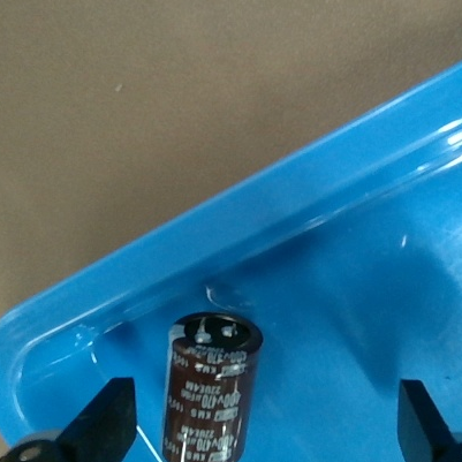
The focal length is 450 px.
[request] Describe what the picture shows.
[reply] A dark cylindrical capacitor sits in a blue tray on a brown surface, with black gripper fingers at the bottom of the view.
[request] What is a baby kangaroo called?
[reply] A joey
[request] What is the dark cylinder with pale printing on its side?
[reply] It is a capacitor.
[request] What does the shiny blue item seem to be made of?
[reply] It seems to be made of plastic.
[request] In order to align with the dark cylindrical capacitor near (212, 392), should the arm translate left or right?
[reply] Left
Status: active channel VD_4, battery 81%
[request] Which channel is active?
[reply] The active channel is VD_4.
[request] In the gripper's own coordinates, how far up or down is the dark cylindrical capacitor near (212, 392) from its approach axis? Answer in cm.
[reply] Up by 1.7cm
